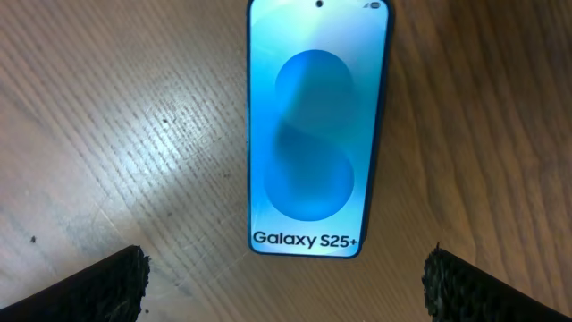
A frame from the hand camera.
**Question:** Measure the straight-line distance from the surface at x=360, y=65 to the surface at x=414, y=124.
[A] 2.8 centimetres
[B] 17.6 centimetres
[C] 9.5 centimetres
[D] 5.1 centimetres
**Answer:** D

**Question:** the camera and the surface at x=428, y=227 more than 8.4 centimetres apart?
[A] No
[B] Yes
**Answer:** B

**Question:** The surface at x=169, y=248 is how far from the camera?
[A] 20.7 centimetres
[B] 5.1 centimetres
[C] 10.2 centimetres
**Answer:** A

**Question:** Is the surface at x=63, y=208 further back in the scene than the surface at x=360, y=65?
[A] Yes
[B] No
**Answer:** A

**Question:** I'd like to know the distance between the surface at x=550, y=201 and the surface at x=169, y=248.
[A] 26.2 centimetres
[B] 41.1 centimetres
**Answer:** A

